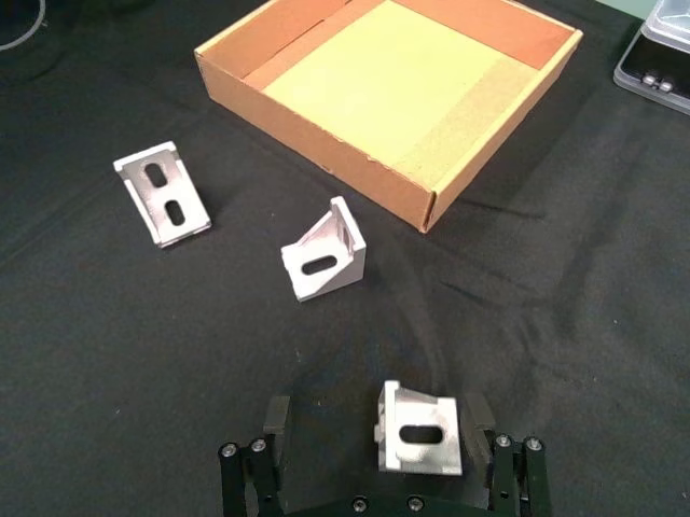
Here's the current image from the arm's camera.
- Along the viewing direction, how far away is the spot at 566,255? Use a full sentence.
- The camera sees the spot at 566,255 at a depth of 10.4 inches.
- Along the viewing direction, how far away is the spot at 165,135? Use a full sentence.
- The camera sees the spot at 165,135 at a depth of 12.1 inches.
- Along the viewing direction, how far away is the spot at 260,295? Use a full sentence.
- The camera sees the spot at 260,295 at a depth of 9.8 inches.
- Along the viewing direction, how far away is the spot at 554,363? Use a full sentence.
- The camera sees the spot at 554,363 at a depth of 9.1 inches.
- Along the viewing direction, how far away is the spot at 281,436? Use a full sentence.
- The camera sees the spot at 281,436 at a depth of 5.6 inches.
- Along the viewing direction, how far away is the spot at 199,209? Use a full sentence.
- The camera sees the spot at 199,209 at a depth of 10.4 inches.
